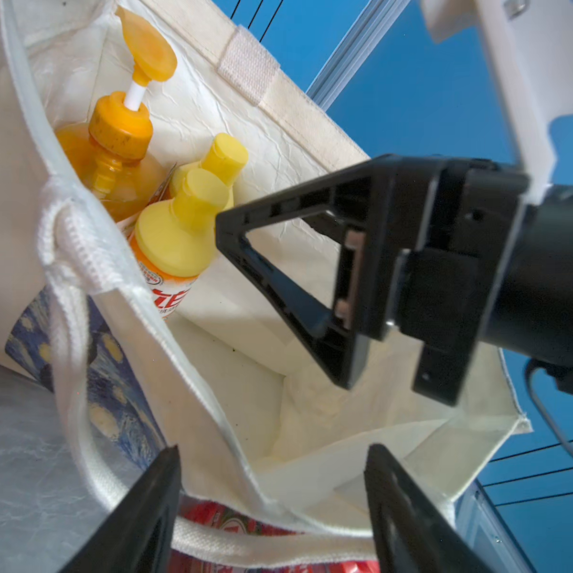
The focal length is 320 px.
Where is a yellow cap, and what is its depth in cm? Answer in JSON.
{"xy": [224, 160], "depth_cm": 21.9}
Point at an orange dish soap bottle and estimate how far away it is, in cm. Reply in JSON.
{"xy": [173, 243], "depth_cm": 20.5}
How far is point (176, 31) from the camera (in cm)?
22.9
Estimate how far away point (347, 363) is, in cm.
12.2
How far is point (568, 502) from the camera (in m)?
0.536
